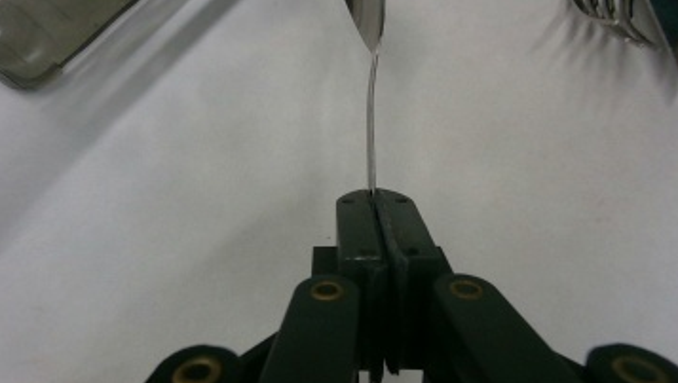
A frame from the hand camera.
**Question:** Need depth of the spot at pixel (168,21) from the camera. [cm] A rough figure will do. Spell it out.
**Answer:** Fourteen centimetres.

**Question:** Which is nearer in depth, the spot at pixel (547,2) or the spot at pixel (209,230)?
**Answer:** The spot at pixel (209,230).

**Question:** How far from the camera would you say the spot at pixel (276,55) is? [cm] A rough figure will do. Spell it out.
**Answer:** Fourteen centimetres.

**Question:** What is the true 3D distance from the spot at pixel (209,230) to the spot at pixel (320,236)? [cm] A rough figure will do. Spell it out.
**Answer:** Three centimetres.

